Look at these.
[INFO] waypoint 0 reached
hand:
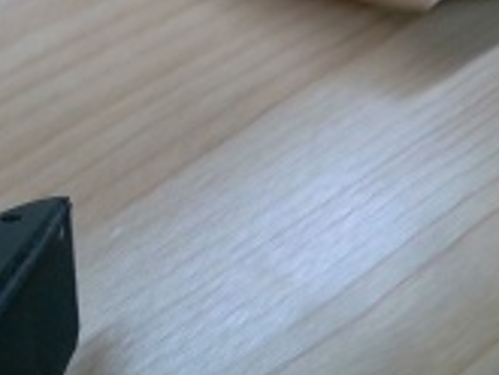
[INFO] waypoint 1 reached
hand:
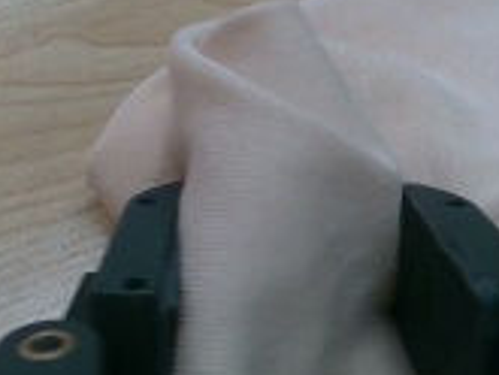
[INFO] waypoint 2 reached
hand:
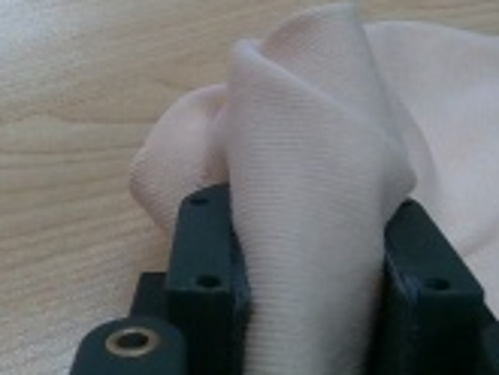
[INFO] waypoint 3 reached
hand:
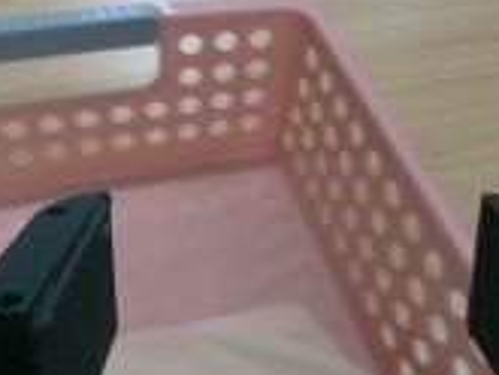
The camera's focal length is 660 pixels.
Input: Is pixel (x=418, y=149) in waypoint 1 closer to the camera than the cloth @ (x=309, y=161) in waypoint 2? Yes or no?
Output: No.
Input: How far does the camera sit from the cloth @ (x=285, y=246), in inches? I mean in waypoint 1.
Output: 3.4 inches.
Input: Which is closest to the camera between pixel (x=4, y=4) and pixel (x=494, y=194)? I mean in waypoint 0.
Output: Pixel (x=494, y=194).
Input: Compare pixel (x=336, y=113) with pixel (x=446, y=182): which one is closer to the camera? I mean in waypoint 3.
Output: Pixel (x=336, y=113).
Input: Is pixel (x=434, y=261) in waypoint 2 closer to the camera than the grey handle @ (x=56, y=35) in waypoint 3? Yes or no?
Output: Yes.
